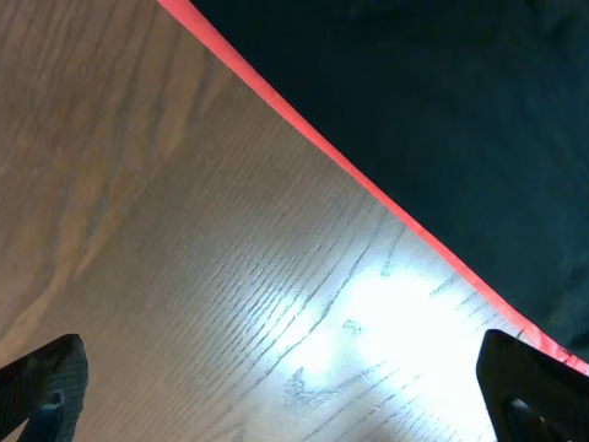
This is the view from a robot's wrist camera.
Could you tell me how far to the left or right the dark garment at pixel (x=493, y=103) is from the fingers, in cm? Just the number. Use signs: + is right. +14.1
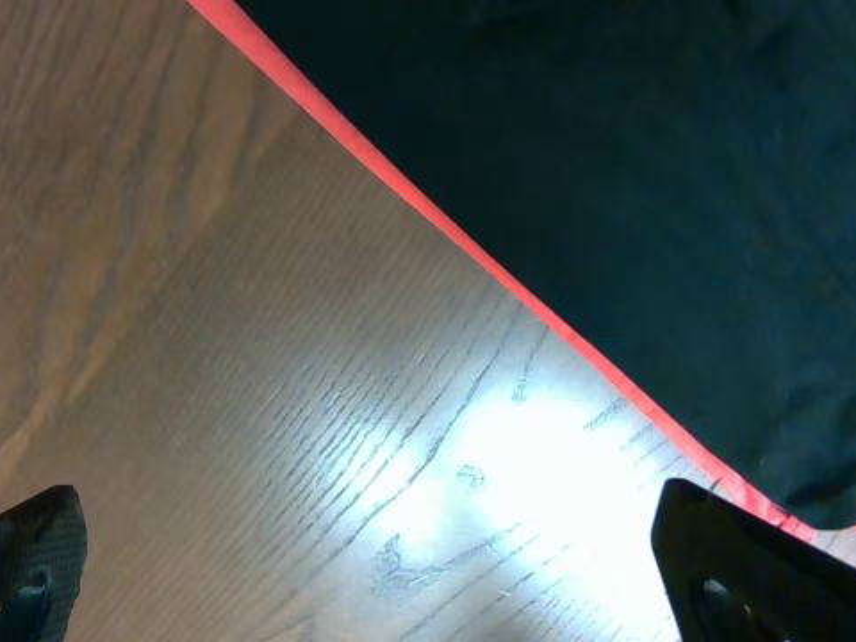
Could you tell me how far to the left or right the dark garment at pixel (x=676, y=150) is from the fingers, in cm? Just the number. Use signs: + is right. +14.1
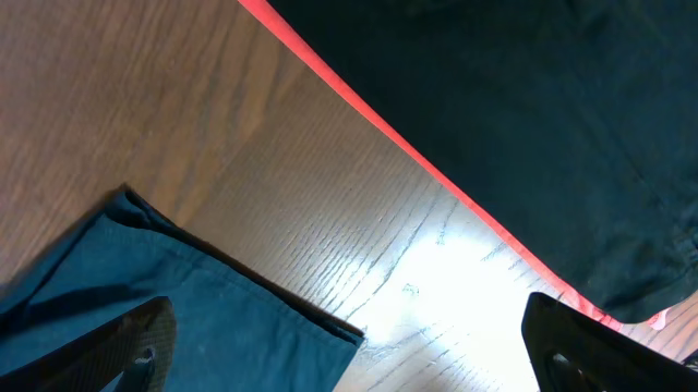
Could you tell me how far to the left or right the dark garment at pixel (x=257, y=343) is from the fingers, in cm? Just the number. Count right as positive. -8.1
